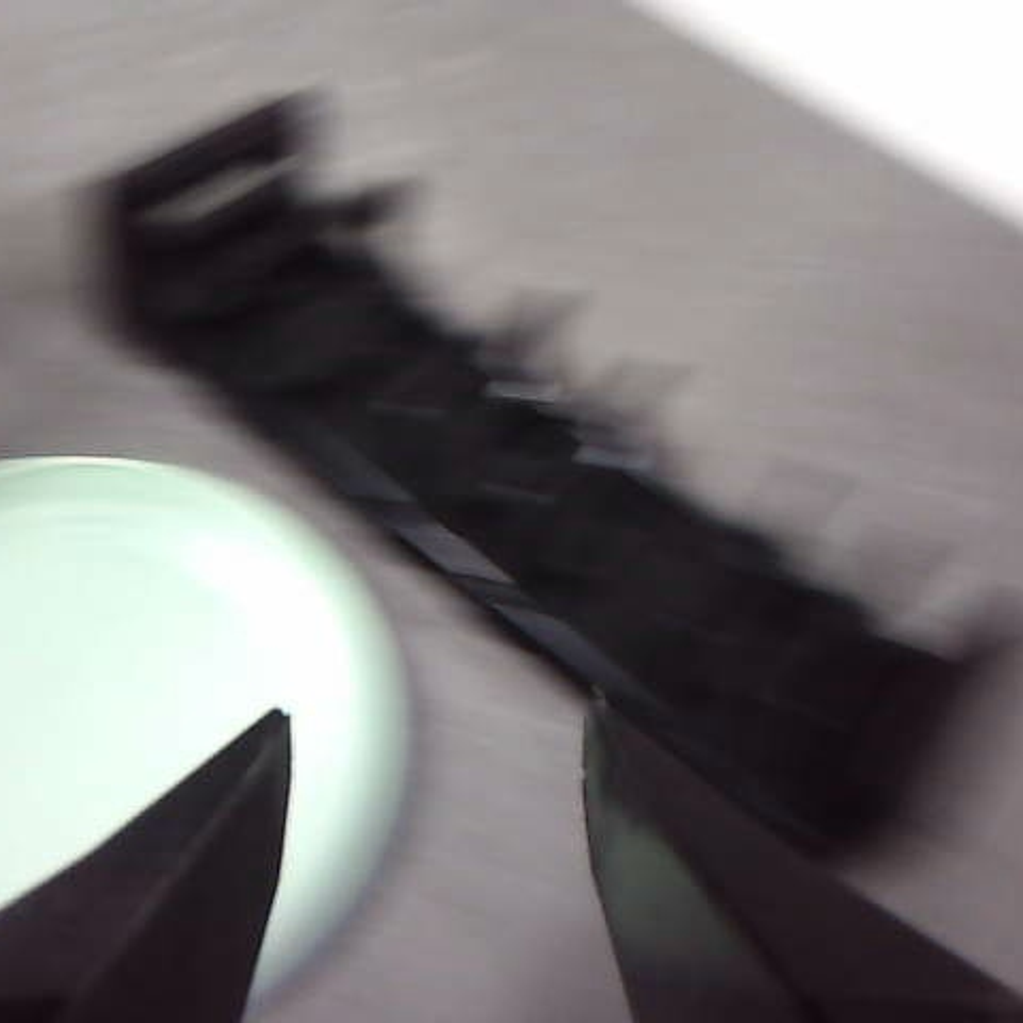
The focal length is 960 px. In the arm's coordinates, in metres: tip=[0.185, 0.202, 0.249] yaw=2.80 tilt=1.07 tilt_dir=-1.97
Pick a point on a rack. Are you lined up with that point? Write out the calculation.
Rack: pixel (546, 512)
Spot straight below the gripper: below the picture
Gap right in the picture ≈ 0.071 m
Gap up in the picture ≈ 0.207 m
Picture right, in the arm's axes = (cos(yaw), sin(yaw)) = (cos(2.80), sin(2.80)) = (-0.942, 0.335)
Picture up, in the arm's axes = (-sin(yaw), cos(yaw)) = (-0.335, -0.942)
Move = gap right × picture right + gap up × picture up = 0.071 × (-0.942, 0.335) + 0.207 × (-0.335, -0.942) = (-0.136, -0.171) m
New position = tip + move = (0.185, 0.202) + (-0.136, -0.171) = (0.049, 0.031) m
Length of the move = √((-0.136)² + (-0.171)²) = 0.218 m
Lined up (within 0.02 m)? 0.218 ≥ 0.02, so no
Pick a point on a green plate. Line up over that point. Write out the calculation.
Green plate: pixel (56, 683)
Spot straight below the gripper: below the picture
Gap right in the picture ≈ -0.113 m
Gap up in the picture ≈ 0.117 m
Picture right, in the arm's axes = (cos(yaw), sin(yaw)) = (cos(2.80), sin(2.80)) = (-0.942, 0.335)
Picture up, in the arm's axes = (-sin(yaw), cos(yaw)) = (-0.335, -0.942)
Move = gap right × picture right + gap up × picture up = -0.113 × (-0.942, 0.335) + 0.117 × (-0.335, -0.942) = (0.067, -0.148) m
New position = tip + move = (0.185, 0.202) + (0.067, -0.148) = (0.252, 0.054) m
Length of the move = √(0.067² + (-0.148)²) = 0.162 m
Already lined up (within 0.02 m)? 0.162 ≥ 0.02, so no
